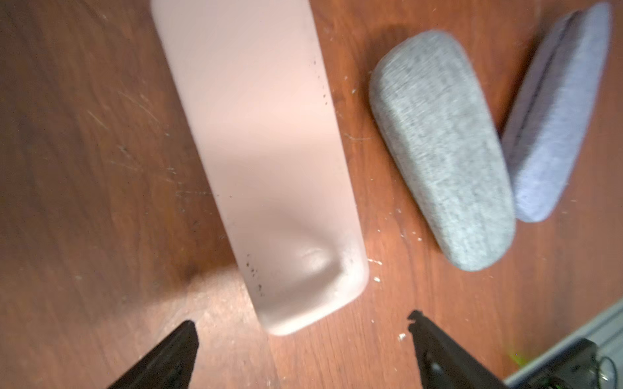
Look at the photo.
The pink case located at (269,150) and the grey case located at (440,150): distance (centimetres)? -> About 10.6 cm.
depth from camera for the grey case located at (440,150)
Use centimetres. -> It's 13.8 cm away.
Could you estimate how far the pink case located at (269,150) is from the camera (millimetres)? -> 99 mm, roughly.
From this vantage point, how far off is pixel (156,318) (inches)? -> That's 4.8 in.
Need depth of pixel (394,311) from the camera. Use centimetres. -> 17.9 cm, roughly.
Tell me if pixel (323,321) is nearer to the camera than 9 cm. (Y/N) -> N
